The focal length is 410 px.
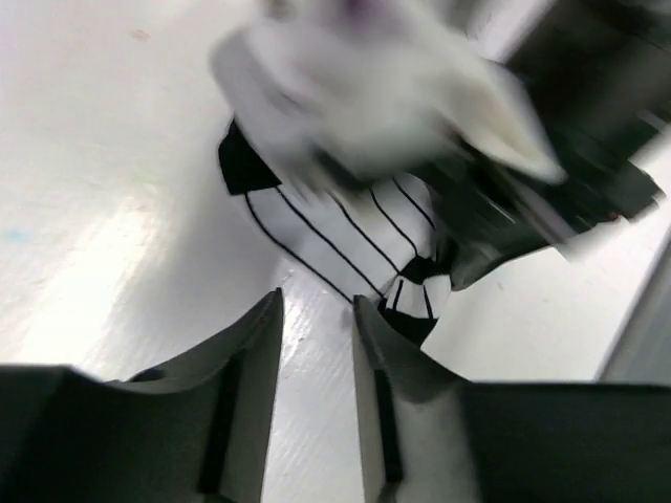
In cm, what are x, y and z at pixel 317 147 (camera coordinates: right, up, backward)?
(-0.3, 2.0, -7.8)

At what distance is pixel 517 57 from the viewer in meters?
0.12

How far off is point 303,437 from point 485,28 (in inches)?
10.20

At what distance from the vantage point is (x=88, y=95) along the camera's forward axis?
17.9cm

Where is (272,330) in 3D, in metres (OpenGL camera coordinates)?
(-0.020, -0.024, -0.130)

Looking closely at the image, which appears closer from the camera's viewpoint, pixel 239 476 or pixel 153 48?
pixel 239 476

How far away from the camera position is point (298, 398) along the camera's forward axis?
225mm

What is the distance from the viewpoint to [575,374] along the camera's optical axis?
29.0cm

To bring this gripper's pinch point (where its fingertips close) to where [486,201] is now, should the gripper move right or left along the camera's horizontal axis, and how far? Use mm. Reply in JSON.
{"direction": "right", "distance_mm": 48}

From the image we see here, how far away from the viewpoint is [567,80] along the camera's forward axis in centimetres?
11.4

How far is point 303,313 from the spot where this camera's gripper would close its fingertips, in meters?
0.07

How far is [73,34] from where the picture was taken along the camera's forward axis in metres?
0.17

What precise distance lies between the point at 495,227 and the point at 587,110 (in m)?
0.04

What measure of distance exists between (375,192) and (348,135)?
0.502 feet

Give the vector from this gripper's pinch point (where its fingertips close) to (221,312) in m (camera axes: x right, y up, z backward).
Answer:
(-0.051, -0.012, -0.057)

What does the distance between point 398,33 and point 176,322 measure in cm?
17.1

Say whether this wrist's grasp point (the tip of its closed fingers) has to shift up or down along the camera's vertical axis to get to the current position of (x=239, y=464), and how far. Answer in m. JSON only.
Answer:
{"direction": "down", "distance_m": 0.029}

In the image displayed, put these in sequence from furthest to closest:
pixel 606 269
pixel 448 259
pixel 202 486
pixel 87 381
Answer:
1. pixel 606 269
2. pixel 448 259
3. pixel 202 486
4. pixel 87 381

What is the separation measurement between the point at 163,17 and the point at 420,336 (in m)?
0.20

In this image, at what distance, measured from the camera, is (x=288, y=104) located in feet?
0.26

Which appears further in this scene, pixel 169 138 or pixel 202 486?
pixel 169 138

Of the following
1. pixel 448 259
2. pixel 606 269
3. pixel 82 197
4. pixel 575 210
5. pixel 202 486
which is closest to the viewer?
pixel 202 486

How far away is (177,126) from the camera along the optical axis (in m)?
0.19

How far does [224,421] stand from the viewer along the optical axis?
78 millimetres

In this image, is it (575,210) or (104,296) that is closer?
(575,210)

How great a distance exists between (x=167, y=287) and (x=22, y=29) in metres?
0.12

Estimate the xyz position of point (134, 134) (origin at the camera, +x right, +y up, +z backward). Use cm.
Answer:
(-9.1, 5.5, -18.6)
